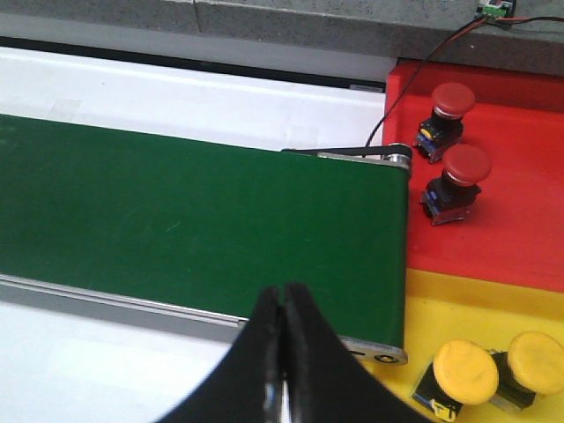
[INFO] the yellow button at pixel x=464, y=369 side-to-side offset relative to the gripper (cm; positive means right): +10.9
[INFO] closer to TCP (the red plastic tray at pixel x=509, y=241/the small red-capped push button at pixel x=467, y=163): small red-capped push button
[INFO] the yellow tray at pixel x=447, y=307 left-right relation to gripper: right
[INFO] jaw tips to the yellow button at pixel x=464, y=369 forward along the tool axis (cm): 11.5
